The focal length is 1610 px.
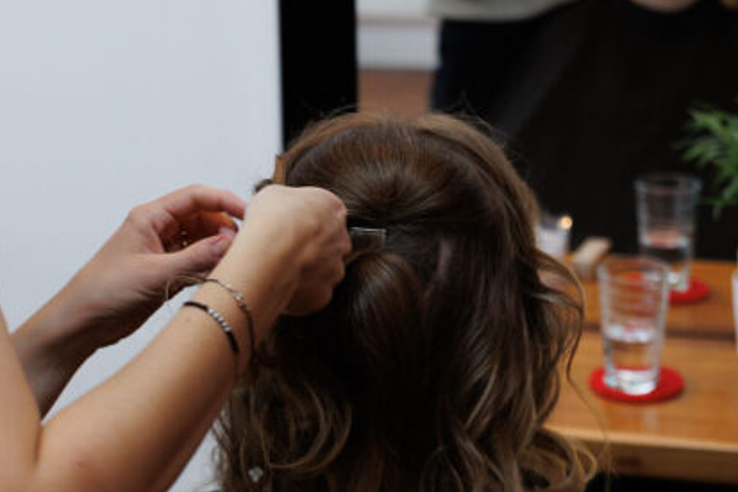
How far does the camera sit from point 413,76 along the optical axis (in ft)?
7.09

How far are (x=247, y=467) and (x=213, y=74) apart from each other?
33.5 inches

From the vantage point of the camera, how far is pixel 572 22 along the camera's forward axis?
2182 millimetres

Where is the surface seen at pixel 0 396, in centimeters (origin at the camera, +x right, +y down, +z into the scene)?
(-20, 8, 87)

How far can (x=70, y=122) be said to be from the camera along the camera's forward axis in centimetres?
215

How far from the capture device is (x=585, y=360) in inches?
79.8

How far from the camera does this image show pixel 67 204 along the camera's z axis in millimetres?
2187

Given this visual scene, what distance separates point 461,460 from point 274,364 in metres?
0.17

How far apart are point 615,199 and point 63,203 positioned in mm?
762

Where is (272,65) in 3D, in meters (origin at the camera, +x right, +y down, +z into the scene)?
(-0.12, -0.23, 2.06)

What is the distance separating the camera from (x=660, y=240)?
2.21 metres

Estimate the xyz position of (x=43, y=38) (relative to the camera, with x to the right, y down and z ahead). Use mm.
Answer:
(-433, -276, 2124)

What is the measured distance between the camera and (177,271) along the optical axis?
1204 millimetres

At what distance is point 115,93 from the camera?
6.97 ft

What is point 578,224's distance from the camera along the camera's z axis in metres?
2.26

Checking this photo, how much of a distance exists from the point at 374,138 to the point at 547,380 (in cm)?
26

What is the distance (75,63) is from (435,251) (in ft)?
3.28

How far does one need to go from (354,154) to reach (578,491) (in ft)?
1.14
